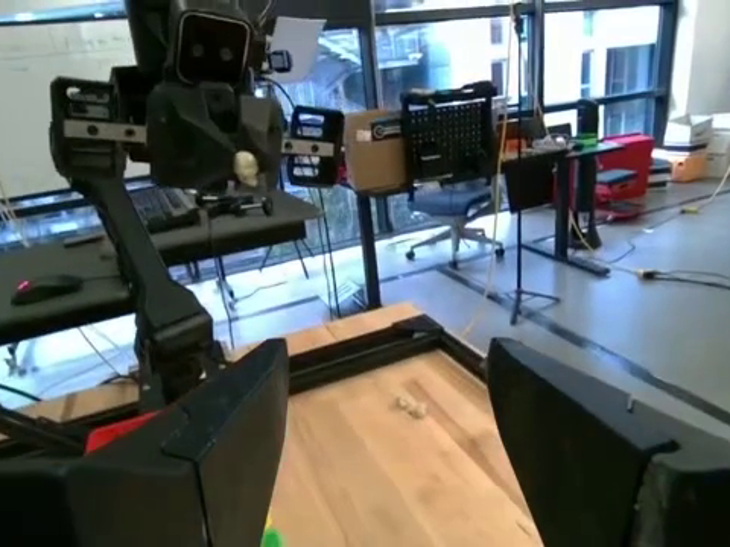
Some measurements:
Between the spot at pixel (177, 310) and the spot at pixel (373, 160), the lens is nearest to the spot at pixel (177, 310).
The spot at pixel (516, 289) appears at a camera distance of 2.92 meters.
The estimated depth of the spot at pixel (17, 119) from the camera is 2.53 meters.
